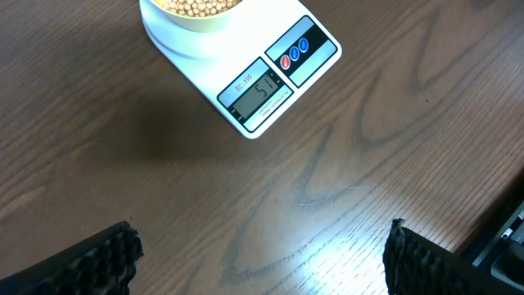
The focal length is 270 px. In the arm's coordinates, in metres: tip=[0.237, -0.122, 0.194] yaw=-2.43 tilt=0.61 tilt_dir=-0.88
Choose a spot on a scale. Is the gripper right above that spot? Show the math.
Scale: at (214, 63)
Spot straight below the gripper: (260, 205)
Offset right in the image ≈ -0.052 m
Offset up in the image ≈ 0.153 m
Image right, in the arm's axes = (cos(yaw), sin(yaw)) = (cos(-2.43), sin(-2.43)) = (-0.757, -0.653)
Image up, in the arm's axes = (-sin(yaw), cos(yaw)) = (0.653, -0.757)
Move = offset right * image right + offset up * image up = -0.052 * (-0.757, -0.653) + 0.153 * (0.653, -0.757) = (0.139, -0.082) m
Target = tip + move = (0.237, -0.122) + (0.139, -0.082) = (0.376, -0.204) m
Distance to move = sqrt(0.139^2 + (-0.082)^2) = 0.161 m
Lined up (within 0.02 m)? 0.161 >= 0.02, so no
